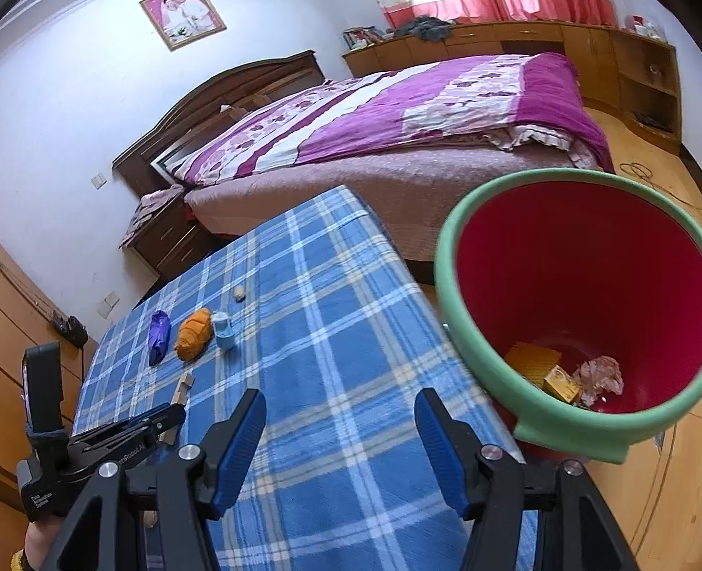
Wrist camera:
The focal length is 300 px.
(1) Which has the larger distance to the camera, the point at x=263, y=279 or the point at x=247, y=456?
Solution: The point at x=263, y=279.
(2) Checking: how far is the point at x=222, y=166 from the point at x=431, y=435, in centimetres?
Solution: 168.9cm.
(3) What's the range from the camera to the point at x=422, y=276, in centimetres?
Solution: 87.6cm.
(4) Estimate the true distance between the point at x=422, y=276 and the point at x=530, y=526. (Unit: centimetres)
Solution: 80.6cm.
(5) I'd like the distance from the camera to the point at x=222, y=166. (Unit: centimetres)
Solution: 144.3cm.
(6) Say which is nearer to the lens: the point at x=530, y=526 or the point at x=224, y=203.
Solution: The point at x=530, y=526.
(7) distance from camera to the point at x=431, y=435, in centimetres?
Solution: 9.1cm.
